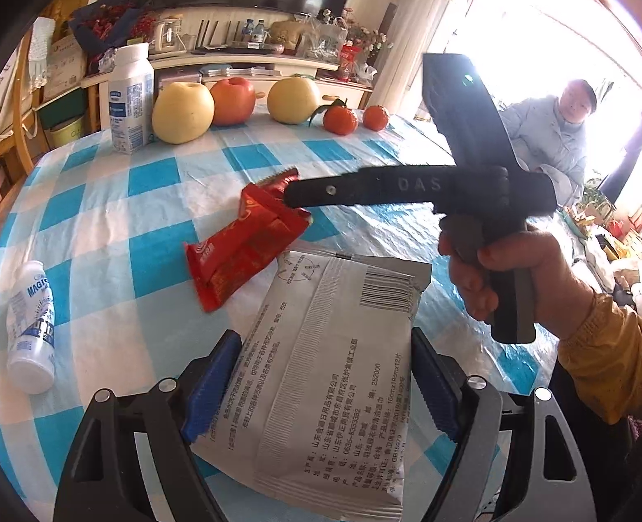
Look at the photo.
the depth at the point at (418,271) in inches? Round it. -> 5 inches.
Which is nearer to the camera, would you say: the point at (241,229) or the point at (246,372)? -> The point at (246,372).
How far is the point at (522,309) from where the picture was taken in inches? Round it. -> 5 inches.
Depth reading at the point at (373,287) in inches? Round it. -> 5 inches.
How far away does the point at (115,285) sit from the point where this was shot in inches? Round it. -> 5 inches.
Distance of the point at (446,248) from the lens in inches? Round it. -> 6 inches.
How far from the point at (373,287) is the point at (446,248) in inches? Round it. -> 3 inches.
